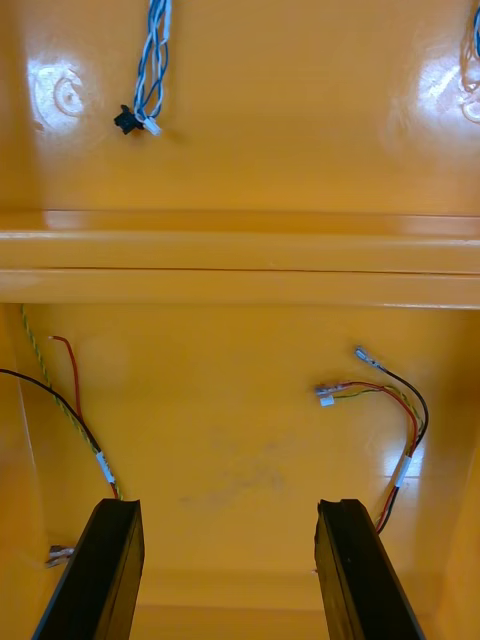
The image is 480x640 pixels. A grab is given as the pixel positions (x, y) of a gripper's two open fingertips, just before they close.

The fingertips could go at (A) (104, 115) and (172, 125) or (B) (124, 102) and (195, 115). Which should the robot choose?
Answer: A

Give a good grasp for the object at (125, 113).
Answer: [[100, 124], [174, 119]]

